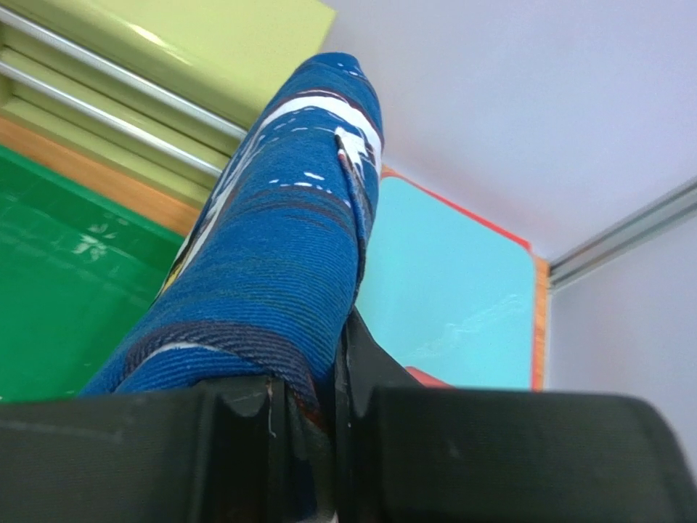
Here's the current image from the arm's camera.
### How distant is pixel [634, 356] from pixel [294, 51]? I need it in cm.
51.7 cm

### How distant is pixel [260, 54] from pixel [143, 184]? I need it in cm.
20.5 cm

### How distant is pixel [527, 24] from pixel [645, 237]? I need it in cm.
33.0 cm

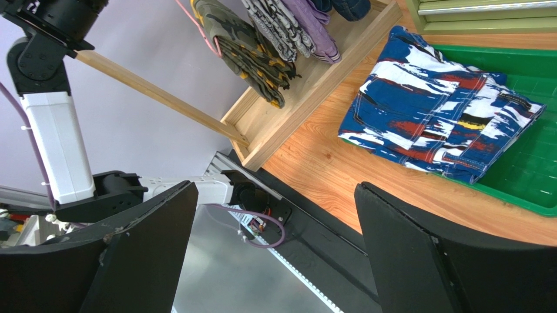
### How distant is pixel [431, 84] from pixel [502, 189]? I need it in cm.
21.9 cm

### How distant is pixel [375, 168] from pixel [384, 151]? I need it in cm.
9.7 cm

### How distant is pixel [20, 62] from pixel [160, 221]? I need it in cm.
38.7 cm

